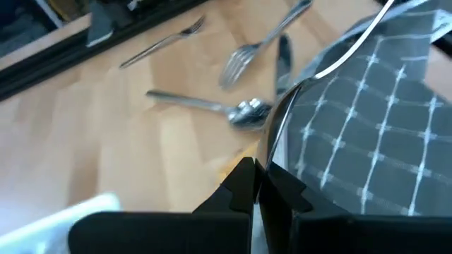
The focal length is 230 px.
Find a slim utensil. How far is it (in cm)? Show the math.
Location: (191, 30)
Edge pixels: (123, 68), (203, 21)
Span in the image = √((203 - 123)² + (68 - 21)²) = 93 px
Physical span ≈ 16.2 cm
Distance = focal length × physical span / span in the image = 230 × 16.2 / 93 = 40.1 cm
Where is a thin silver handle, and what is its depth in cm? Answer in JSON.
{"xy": [168, 97], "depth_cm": 33.1}
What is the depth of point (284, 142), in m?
0.230
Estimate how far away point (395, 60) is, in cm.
24.3
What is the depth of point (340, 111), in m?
0.217
